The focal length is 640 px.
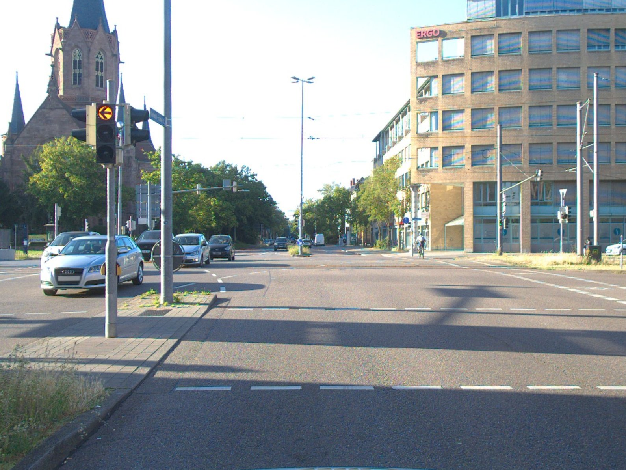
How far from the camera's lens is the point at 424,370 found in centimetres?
708

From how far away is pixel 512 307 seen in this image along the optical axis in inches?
502

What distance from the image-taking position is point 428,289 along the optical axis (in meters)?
16.2

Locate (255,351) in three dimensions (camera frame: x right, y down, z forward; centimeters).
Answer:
(-73, 141, 812)

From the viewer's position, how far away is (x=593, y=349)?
27.2 feet

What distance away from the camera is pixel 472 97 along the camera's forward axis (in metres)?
64.0

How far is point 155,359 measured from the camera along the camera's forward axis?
7.60m

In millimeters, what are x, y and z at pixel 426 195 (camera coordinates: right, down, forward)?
(13974, -4654, 78526)

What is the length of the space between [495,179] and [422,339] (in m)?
57.3

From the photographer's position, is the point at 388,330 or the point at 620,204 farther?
the point at 620,204

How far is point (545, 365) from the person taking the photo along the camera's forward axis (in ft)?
24.0

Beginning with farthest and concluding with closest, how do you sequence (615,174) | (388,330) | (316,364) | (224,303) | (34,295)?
1. (615,174)
2. (34,295)
3. (224,303)
4. (388,330)
5. (316,364)

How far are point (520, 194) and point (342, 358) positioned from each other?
5907 centimetres

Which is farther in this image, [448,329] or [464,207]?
[464,207]

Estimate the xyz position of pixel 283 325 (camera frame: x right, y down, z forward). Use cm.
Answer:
(-47, 138, 1013)

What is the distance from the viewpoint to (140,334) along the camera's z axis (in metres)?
9.38

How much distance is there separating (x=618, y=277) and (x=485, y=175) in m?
44.4

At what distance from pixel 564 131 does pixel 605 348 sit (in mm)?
58738

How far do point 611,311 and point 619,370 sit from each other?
5586mm

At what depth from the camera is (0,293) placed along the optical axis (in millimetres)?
16836

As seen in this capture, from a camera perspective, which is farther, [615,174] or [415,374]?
[615,174]

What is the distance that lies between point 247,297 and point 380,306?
351 cm

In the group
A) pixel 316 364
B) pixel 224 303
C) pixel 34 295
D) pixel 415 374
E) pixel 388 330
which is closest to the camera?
pixel 415 374
